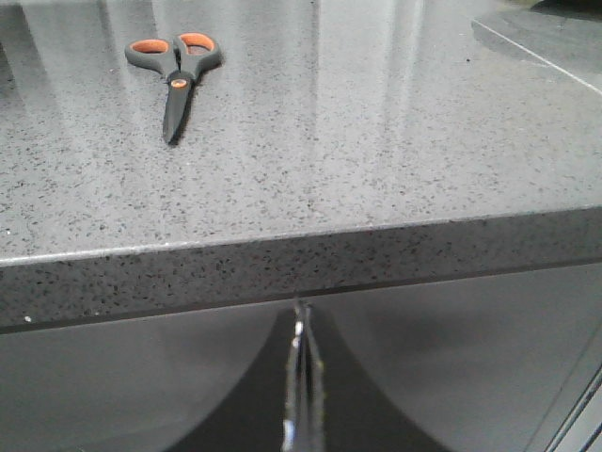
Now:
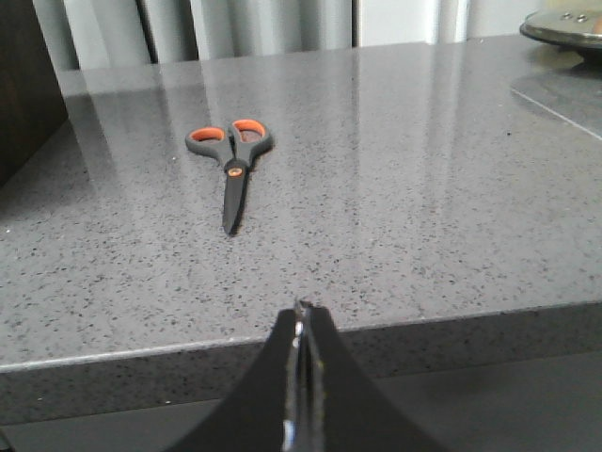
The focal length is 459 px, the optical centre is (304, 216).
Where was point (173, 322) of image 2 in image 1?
[102, 227]
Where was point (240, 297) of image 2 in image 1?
[178, 204]
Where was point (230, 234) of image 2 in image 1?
[171, 144]
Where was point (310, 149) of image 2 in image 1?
[263, 67]
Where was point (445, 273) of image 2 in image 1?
[396, 185]
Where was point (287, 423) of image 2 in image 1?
on the gripper
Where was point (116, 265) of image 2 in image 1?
[40, 171]
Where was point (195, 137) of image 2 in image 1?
[136, 49]
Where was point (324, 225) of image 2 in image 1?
[273, 139]
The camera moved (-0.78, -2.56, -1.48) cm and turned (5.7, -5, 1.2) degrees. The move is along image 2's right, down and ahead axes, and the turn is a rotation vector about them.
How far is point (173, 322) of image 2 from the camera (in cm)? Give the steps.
In image 1: (102, 227)
Lens distortion: small
Corrected for the turn = (102, 227) rotated by (-5.7, 5, -1.2) degrees = (148, 276)
Shift in y = 276 - 322 = -46 px
Pixels from centre = 276 - 216 = 60 px
Depth = (focal length * move down - pixels from centre * move ahead) / shift = (459 * (-2.56) - 60 * (-1.48)) / (-46) = (-1175.04 - (-88.8)) / (-46) = -1086.24 / (-46) = 23.6 cm
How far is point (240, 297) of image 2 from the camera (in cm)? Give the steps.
In image 1: (178, 204)
Lens distortion: small
Corrected for the turn = (178, 204) rotated by (-5.7, 5, -1.2) degrees = (220, 252)
Shift in y = 252 - 297 = -45 px
Pixels from centre = 252 - 216 = 36 px
Depth = (focal length * move down - pixels from centre * move ahead) / shift = (459 * (-2.56) - 36 * (-1.48)) / (-45) = (-1175.04 - (-53.28)) / (-45) = -1121.76 / (-45) = 24.9 cm
